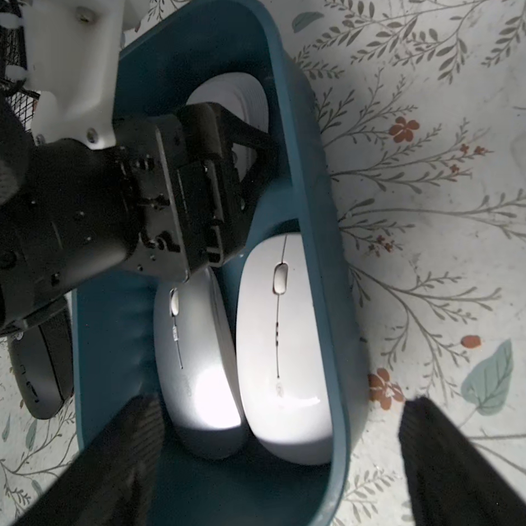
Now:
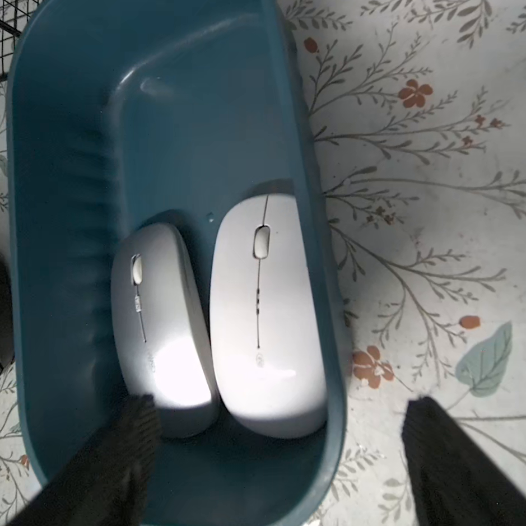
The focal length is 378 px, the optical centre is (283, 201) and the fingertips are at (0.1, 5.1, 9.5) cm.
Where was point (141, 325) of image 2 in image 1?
[178, 353]
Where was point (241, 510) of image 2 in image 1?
[261, 525]
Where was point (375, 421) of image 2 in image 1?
[389, 442]
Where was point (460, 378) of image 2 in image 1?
[466, 398]
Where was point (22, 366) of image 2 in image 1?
[80, 397]
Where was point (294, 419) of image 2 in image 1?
[313, 444]
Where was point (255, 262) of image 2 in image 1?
[274, 297]
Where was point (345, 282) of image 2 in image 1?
[354, 308]
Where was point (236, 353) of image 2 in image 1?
[259, 383]
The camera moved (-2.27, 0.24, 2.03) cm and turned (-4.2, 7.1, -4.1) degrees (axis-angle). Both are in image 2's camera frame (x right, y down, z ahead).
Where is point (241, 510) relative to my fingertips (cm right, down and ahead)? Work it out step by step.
In image 1: (261, 525)
Lens distortion: small
Corrected for the turn = (261, 525) rotated by (4.2, -7.1, 4.1) degrees = (195, 481)
Parallax in x = 195 − 241 = -46 px
Pixels from centre = 195 − 283 = -88 px
Depth = (focal length × move right − pixels from centre × move ahead) ÷ parallax = (378 × (-2.27) − (-88) × 2.03) ÷ (-46) = (-858.06 − (-178.64)) ÷ (-46) = -679.42 ÷ (-46) = 14.8 cm
Right of the camera ≈ -1.6 cm
Down from the camera ≈ 11.3 cm
Offset = (right, down, depth) − fingertips = (-1.6, 11.3, 14.8) − (0.1, 5.1, 9.5) = (-1.7, 6.2, 5.3) cm
Between the fingers? no
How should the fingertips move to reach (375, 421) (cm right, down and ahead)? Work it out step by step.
In image 1: (389, 442)
Lens distortion: small
Corrected for the turn = (389, 442) rotated by (4.2, -7.1, 4.1) degrees = (321, 405)
Parallax in x = 321 − 375 = -54 px
Pixels from centre = 321 − 283 = 38 px
Depth = (focal length × move right − pixels from centre × move ahead) ÷ parallax = (378 × (-2.27) − 38 × 2.03) ÷ (-54) = (-858.06 − 77.14) ÷ (-54) = -935.2 ÷ (-54) = 17.3 cm
Right of the camera ≈ 4.2 cm
Down from the camera ≈ 9.4 cm
Offset = (right, down, depth) − fingertips = (4.2, 9.4, 17.3) − (0.1, 5.1, 9.5) = (4.1, 4.3, 7.8) cm
Between the fingers? no
